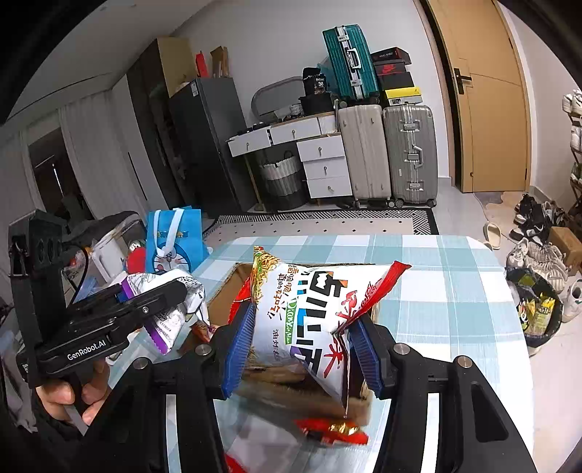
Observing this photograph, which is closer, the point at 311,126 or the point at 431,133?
the point at 431,133

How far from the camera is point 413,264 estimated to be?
41.6 cm

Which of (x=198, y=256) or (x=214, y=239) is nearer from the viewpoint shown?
(x=198, y=256)

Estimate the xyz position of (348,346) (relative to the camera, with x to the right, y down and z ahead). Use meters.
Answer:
(0.023, 0.047, 0.102)

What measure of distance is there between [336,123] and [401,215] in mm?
918

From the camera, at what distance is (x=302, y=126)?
1.692 m

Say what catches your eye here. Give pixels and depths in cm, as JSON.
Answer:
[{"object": "red packet", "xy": [331, 432], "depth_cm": 16.0}]

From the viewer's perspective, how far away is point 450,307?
30.5 cm

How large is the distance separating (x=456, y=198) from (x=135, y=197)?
4277mm

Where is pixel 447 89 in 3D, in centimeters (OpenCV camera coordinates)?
(137.3, -153.3, 133.6)

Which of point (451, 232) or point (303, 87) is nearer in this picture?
point (451, 232)

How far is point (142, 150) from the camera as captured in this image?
7.804 ft

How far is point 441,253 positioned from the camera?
0.418 metres

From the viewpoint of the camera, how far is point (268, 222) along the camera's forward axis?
2.132m

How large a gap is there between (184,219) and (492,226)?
1797 mm

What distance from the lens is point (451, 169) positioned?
1801 mm

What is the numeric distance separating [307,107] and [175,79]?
1718mm

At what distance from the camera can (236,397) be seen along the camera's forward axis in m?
0.282
